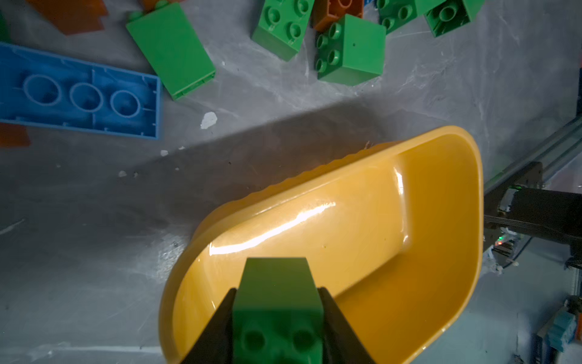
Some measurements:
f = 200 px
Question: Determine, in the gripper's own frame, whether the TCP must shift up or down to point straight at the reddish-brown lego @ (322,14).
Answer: up

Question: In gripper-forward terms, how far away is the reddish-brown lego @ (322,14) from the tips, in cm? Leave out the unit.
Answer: 12

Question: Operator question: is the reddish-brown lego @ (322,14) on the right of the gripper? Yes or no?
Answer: yes

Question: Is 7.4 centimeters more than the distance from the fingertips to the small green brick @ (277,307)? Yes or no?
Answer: yes

